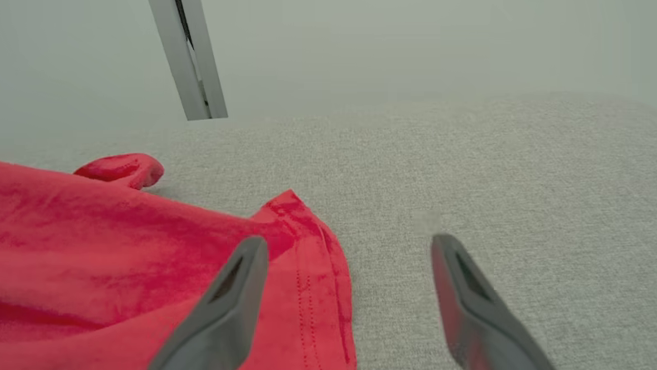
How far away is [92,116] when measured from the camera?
751mm

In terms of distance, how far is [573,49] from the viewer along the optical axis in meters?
0.705

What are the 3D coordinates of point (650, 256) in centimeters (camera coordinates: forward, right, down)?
(22.0, 17.9, 3.9)

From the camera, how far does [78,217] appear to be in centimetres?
21.8

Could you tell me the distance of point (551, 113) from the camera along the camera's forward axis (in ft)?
1.270

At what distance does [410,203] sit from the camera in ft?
0.892

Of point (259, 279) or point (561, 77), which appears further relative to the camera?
point (561, 77)

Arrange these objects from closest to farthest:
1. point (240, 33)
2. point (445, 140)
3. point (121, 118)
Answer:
1. point (445, 140)
2. point (240, 33)
3. point (121, 118)

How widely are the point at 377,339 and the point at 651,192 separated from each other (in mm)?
221

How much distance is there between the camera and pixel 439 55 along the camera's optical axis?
70.6 centimetres

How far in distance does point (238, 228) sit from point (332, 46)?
0.535 metres

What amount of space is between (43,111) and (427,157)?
73.1 cm

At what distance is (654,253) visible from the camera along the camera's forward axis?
22.2 centimetres

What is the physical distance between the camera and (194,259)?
0.221 m

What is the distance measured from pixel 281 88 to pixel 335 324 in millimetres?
604

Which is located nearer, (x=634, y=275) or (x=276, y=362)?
(x=276, y=362)

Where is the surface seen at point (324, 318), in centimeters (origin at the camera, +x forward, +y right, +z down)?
(18.4, -0.2, 6.1)

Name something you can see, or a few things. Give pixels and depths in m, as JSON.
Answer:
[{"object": "cushion", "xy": [592, 207], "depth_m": 0.259}]
